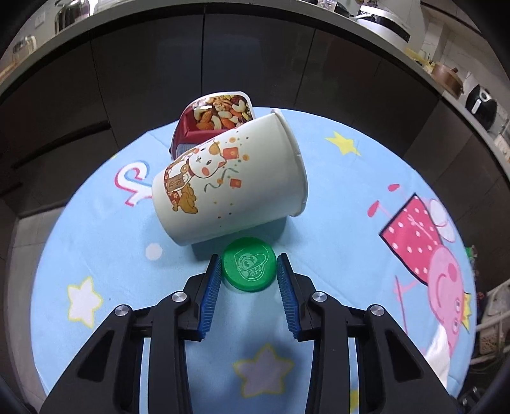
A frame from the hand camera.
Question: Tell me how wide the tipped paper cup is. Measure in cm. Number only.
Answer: 5.3

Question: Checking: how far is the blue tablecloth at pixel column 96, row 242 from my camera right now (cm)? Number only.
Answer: 12.1

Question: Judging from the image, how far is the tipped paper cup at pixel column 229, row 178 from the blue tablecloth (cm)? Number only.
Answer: 12.5

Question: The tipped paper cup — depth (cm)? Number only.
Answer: 9.2

